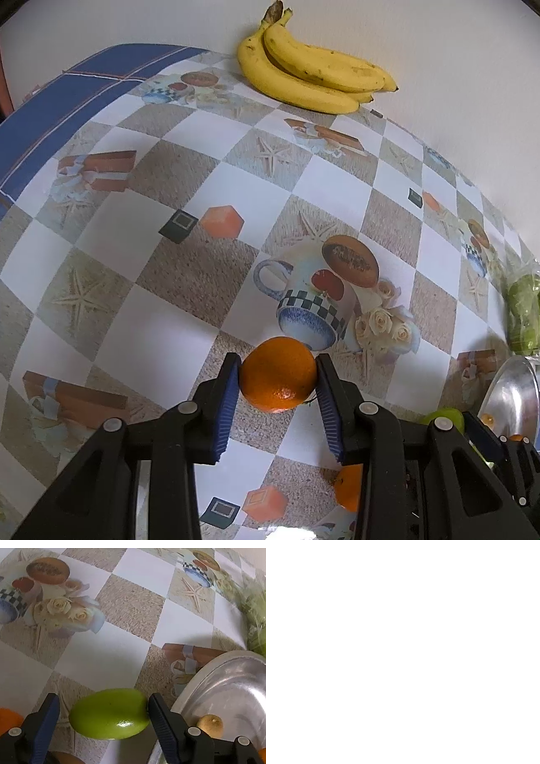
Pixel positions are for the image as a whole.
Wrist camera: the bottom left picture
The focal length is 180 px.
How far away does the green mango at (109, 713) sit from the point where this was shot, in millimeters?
approximately 108 millimeters
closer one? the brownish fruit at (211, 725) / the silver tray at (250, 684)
the brownish fruit
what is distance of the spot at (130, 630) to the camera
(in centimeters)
approximately 16.8 centimeters
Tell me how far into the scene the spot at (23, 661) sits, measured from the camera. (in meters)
approximately 0.132 meters
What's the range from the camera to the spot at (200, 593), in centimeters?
approximately 21.5 centimeters
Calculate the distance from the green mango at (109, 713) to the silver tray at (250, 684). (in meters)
approximately 0.175 meters
